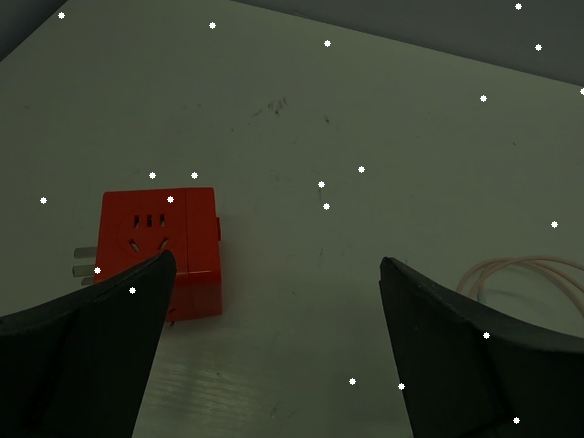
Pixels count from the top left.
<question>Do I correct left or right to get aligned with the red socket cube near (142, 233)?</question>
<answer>Left.</answer>
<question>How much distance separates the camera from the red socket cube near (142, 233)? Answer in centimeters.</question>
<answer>18.3 cm.</answer>
